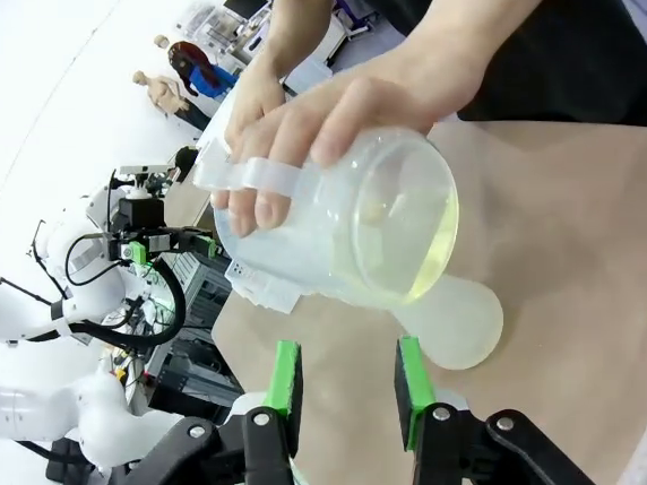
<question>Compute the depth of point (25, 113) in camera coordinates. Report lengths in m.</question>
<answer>3.33 m</answer>
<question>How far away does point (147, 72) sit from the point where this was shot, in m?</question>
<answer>3.91 m</answer>
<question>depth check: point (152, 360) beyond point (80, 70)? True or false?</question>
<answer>False</answer>
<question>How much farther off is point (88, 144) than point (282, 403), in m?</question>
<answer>3.60 m</answer>
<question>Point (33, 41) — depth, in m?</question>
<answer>3.23 m</answer>
